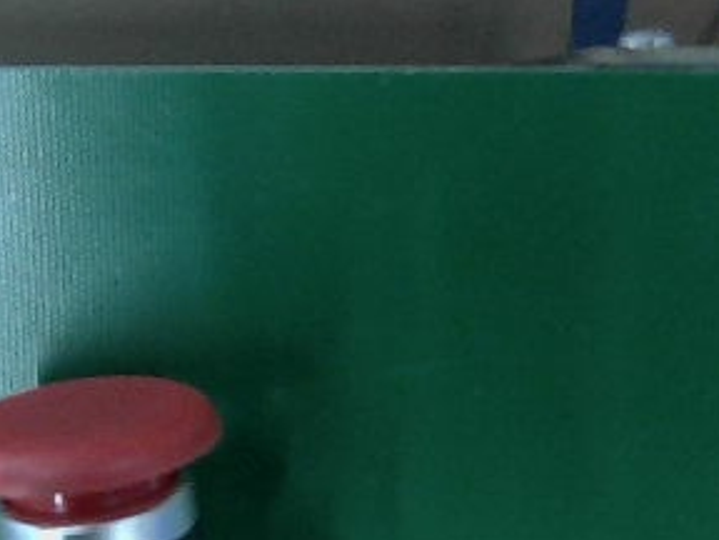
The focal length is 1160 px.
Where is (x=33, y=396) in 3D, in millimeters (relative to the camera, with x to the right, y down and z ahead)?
(-47, 18, 164)

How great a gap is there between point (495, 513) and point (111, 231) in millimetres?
72

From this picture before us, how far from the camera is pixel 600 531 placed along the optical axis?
17.9 cm

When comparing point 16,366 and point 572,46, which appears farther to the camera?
point 572,46

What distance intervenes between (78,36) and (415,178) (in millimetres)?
101

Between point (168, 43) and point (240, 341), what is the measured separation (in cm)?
8.9

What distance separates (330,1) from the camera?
0.238 metres

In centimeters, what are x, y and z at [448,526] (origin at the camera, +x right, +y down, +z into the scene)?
(1.3, 3.9, 17.9)

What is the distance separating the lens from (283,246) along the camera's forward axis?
174 mm

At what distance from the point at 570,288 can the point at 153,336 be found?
62mm

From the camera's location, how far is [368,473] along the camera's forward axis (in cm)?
17.8

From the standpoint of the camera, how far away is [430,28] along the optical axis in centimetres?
23.8

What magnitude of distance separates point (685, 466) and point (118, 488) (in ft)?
0.272

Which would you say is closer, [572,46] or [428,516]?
[428,516]

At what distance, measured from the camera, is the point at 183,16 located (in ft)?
0.782

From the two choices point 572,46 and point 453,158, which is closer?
point 453,158

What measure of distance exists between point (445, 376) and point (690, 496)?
1.55 inches

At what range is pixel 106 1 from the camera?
0.782 feet

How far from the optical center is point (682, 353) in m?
0.175

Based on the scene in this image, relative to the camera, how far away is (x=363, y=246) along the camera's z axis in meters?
0.173

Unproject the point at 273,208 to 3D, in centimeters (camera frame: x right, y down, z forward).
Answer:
(-1.3, -0.9, 17.3)
